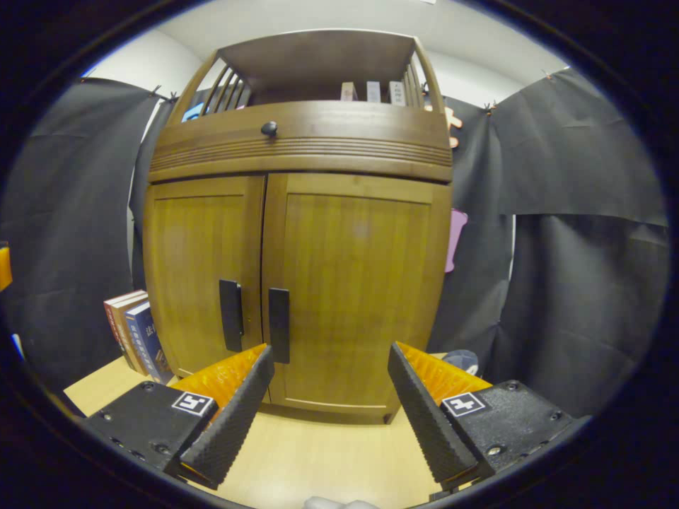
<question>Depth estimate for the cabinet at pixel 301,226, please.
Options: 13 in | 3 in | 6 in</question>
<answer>13 in</answer>
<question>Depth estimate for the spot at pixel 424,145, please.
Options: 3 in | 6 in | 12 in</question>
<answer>12 in</answer>
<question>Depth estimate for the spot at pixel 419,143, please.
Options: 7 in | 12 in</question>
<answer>12 in</answer>
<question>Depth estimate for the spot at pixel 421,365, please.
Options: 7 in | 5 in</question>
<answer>5 in</answer>
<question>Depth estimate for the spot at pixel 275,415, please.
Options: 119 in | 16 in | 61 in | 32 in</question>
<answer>16 in</answer>
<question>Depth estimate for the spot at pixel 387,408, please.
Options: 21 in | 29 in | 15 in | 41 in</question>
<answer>15 in</answer>
